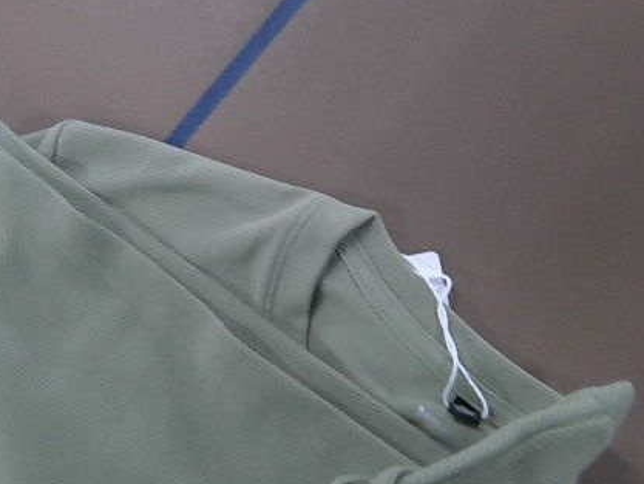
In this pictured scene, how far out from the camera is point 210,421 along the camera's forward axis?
13.27 inches

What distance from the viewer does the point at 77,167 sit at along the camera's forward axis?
0.362 m

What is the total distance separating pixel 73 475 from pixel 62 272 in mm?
101

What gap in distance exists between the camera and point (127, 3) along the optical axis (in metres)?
0.372

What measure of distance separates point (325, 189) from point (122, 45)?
0.134 metres

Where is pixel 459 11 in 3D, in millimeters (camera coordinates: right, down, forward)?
(65, -109, 344)

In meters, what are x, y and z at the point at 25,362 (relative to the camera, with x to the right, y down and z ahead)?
(-0.153, 0.062, 0.359)

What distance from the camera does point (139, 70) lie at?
0.365 meters

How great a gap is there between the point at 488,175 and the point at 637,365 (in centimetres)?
10.2

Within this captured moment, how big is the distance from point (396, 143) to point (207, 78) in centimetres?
10.2

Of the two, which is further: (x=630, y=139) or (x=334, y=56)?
(x=334, y=56)

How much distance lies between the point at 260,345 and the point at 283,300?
0.024 m

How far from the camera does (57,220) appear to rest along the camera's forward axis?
362mm

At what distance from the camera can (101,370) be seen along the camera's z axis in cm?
35.1

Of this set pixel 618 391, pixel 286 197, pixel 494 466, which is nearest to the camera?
pixel 494 466

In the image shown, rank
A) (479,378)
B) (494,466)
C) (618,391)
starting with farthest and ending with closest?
(479,378)
(618,391)
(494,466)

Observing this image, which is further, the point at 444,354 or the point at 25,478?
the point at 25,478

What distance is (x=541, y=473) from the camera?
0.221 m

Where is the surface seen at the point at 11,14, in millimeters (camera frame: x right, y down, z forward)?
(-173, -126, 382)

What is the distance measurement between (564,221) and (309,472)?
160 mm

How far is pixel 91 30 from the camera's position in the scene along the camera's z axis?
14.69 inches

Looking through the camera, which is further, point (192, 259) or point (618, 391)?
point (192, 259)

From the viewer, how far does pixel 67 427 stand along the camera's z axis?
351 mm
